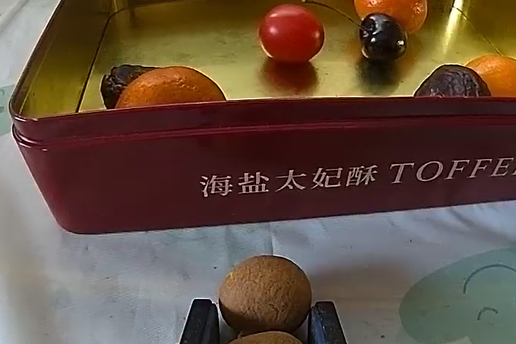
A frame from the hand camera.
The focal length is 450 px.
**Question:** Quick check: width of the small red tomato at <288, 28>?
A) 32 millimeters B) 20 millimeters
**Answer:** A) 32 millimeters

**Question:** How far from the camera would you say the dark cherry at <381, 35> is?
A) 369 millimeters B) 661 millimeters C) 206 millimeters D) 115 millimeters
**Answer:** C) 206 millimeters

